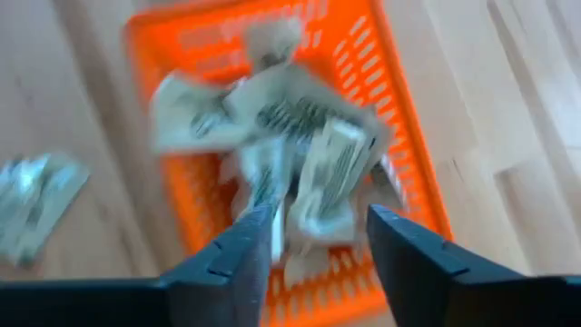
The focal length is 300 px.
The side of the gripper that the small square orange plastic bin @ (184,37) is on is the left.
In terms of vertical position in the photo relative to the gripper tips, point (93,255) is further down.
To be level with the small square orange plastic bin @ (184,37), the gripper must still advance 0.06 m.
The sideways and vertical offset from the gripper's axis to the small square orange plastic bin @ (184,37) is 0.06 m left and 0.06 m up.
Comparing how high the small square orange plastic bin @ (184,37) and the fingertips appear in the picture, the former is higher.
